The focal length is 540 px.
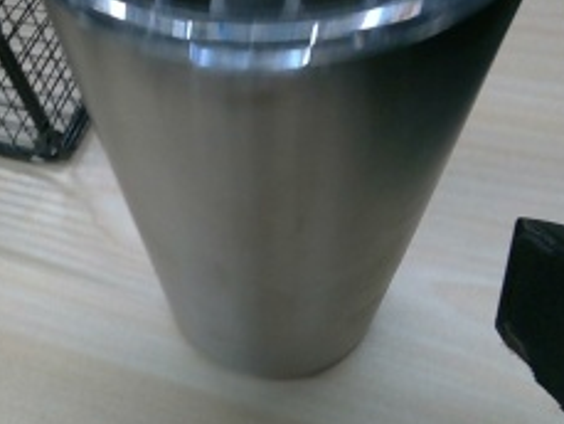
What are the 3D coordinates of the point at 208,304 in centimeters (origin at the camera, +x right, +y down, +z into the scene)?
(-2.3, 2.8, 16.2)

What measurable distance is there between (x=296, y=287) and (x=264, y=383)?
7.7 cm

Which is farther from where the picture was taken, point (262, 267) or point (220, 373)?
point (220, 373)

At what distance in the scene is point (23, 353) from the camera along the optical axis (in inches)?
8.16

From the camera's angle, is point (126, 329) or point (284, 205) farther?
point (126, 329)

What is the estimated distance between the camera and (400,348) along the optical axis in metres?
0.216

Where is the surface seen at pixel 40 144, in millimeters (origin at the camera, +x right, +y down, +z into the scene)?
(-121, -34, 253)

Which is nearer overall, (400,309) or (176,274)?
(176,274)

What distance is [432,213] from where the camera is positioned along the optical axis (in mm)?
248

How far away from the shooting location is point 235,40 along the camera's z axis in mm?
82

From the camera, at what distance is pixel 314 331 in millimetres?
172

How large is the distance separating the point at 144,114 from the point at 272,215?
3.5 cm

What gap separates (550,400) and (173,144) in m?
0.175

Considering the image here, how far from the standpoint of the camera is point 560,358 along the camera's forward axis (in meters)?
0.082

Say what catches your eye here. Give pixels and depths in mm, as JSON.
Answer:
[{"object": "steel tumbler", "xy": [286, 161], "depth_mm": 102}]

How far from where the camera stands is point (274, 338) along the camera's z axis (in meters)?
0.173

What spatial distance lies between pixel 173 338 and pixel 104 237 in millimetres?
58

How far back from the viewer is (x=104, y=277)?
8.91 inches
